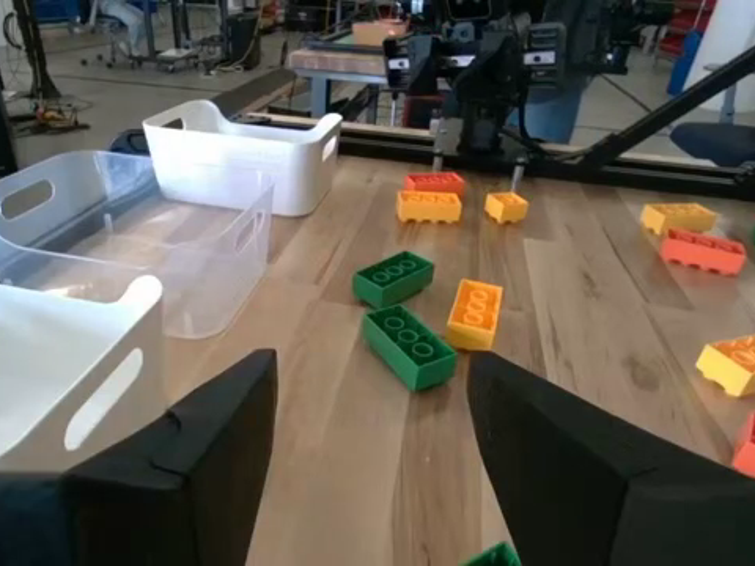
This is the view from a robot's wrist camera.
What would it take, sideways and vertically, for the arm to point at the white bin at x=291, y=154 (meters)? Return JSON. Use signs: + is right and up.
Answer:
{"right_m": -0.055, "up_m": 0.007}
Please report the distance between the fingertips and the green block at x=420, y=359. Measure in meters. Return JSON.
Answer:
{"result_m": 0.213}
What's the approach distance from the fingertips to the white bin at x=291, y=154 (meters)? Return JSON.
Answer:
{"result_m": 0.419}
